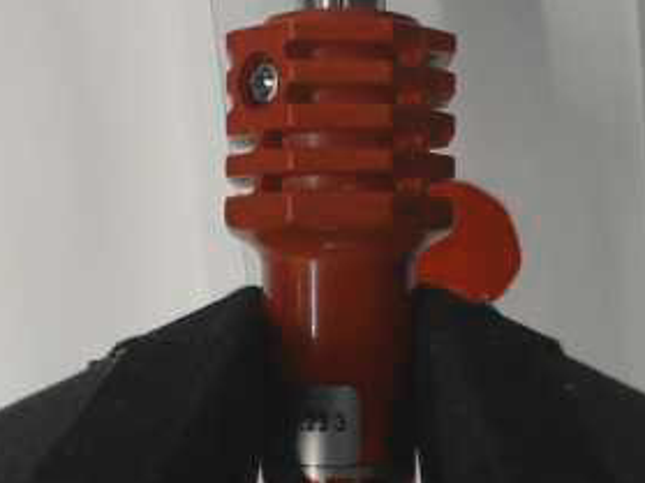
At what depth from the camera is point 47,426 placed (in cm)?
10.6

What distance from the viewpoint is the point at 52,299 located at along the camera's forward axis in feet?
0.745

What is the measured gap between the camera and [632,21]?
20.9 cm

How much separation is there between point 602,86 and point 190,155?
0.060 meters

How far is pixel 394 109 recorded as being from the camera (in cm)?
15.4

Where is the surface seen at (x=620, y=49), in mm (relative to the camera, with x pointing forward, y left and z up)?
(208, -41, 27)

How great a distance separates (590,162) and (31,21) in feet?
0.272

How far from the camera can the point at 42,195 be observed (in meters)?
0.224

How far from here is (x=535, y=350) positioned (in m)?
0.126

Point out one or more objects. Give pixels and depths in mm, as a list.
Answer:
- soldering iron [338, 139]: 154 mm

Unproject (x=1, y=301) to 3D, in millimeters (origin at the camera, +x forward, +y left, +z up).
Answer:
(227, 48, -9)

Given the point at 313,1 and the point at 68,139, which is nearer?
the point at 313,1

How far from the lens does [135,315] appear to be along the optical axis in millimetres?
227

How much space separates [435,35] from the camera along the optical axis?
0.523ft

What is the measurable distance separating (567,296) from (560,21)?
0.124 ft

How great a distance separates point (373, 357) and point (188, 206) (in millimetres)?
76

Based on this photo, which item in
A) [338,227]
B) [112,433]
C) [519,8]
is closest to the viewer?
[112,433]

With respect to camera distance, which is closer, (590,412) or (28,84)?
(590,412)
